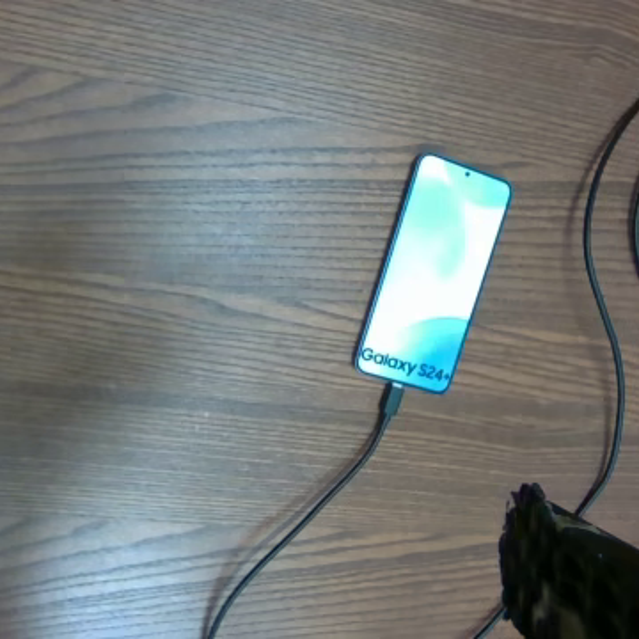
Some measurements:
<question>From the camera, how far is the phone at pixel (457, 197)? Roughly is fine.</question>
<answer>40 centimetres.</answer>
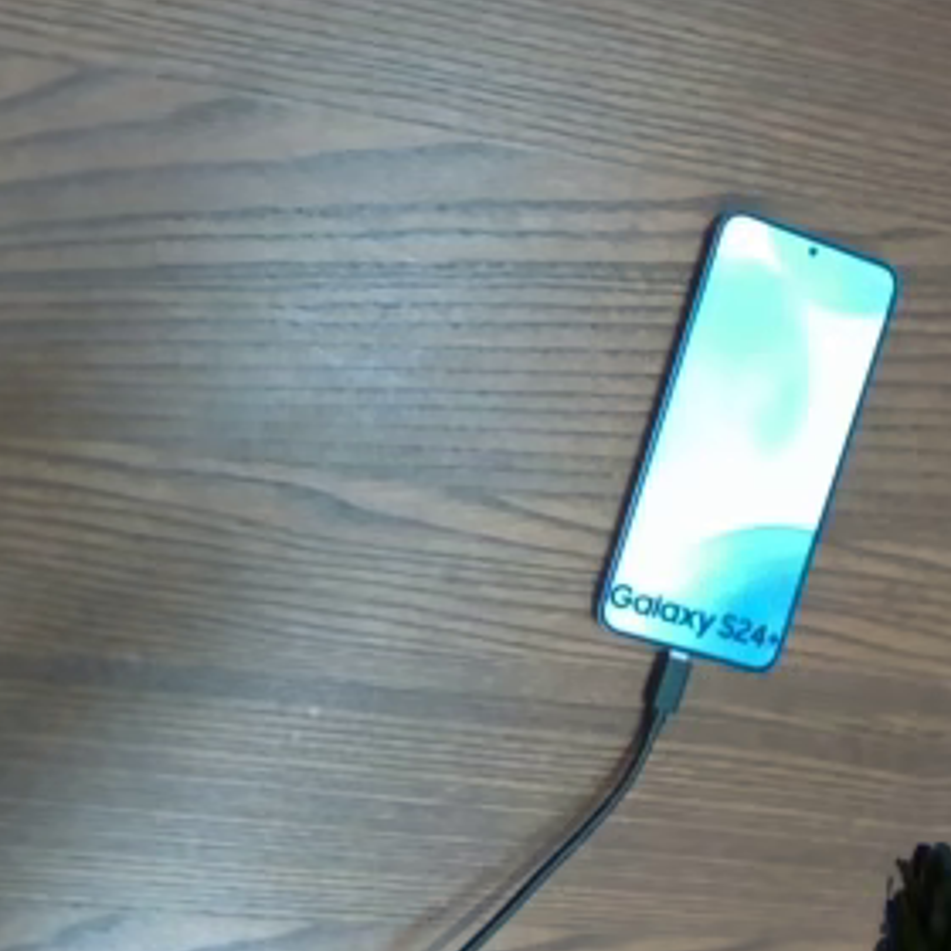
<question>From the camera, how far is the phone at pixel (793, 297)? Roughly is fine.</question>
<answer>40 centimetres.</answer>
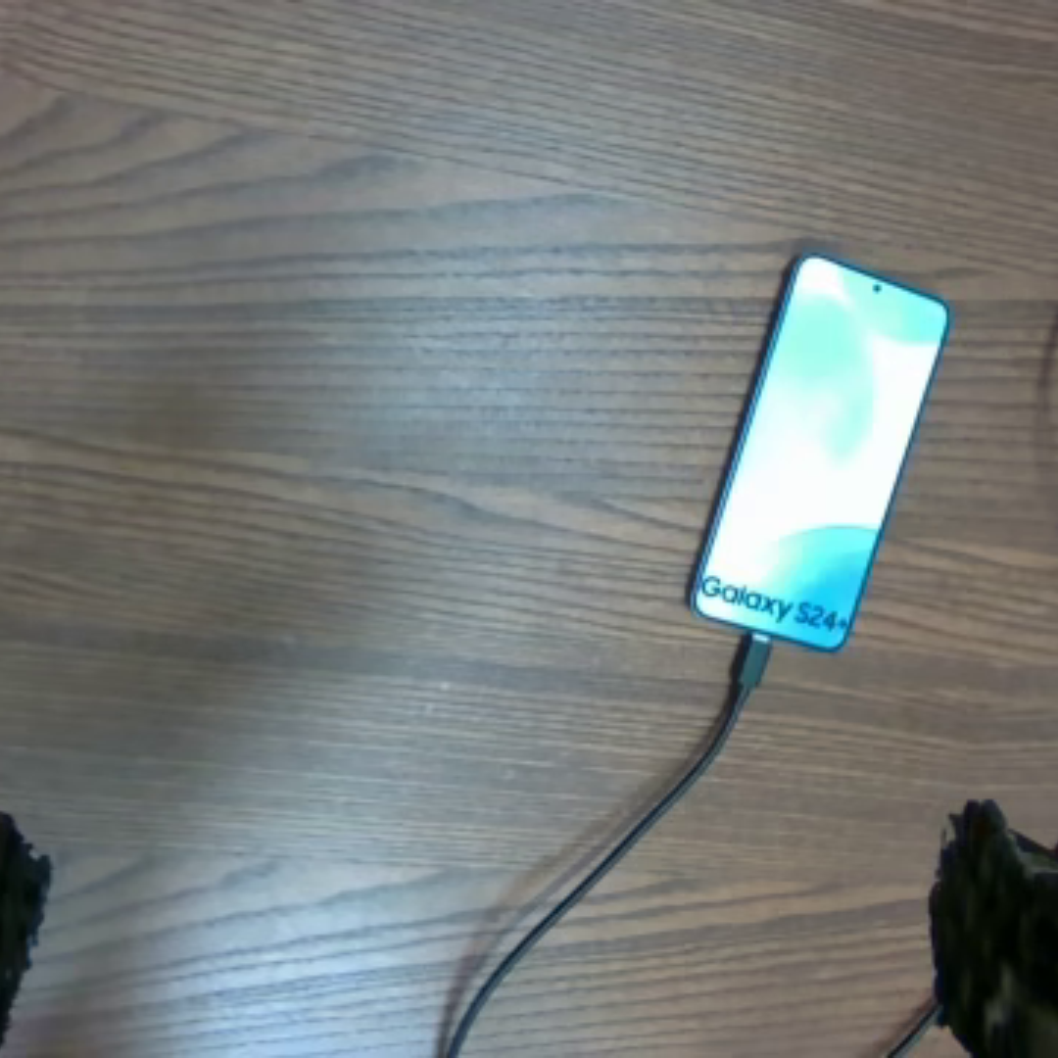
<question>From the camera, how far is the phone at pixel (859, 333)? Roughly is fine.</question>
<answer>40 centimetres.</answer>
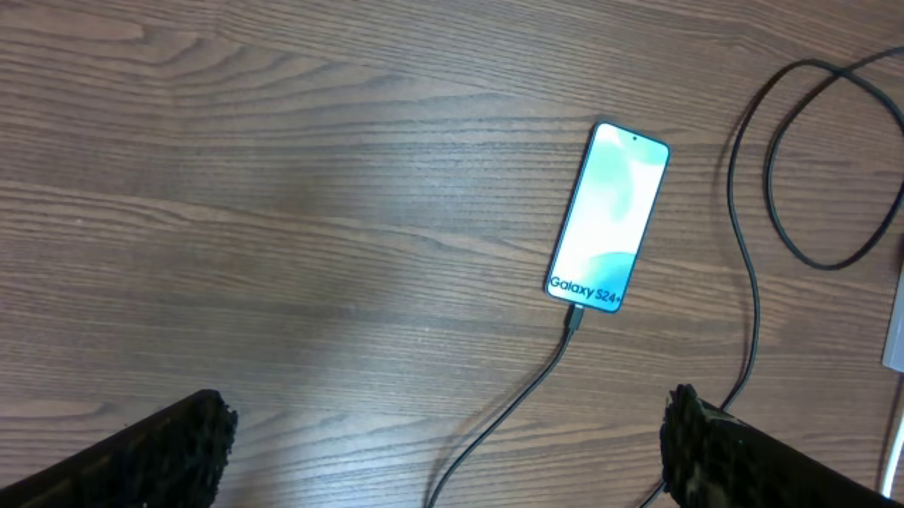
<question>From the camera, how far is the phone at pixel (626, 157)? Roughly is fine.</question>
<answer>40 centimetres.</answer>
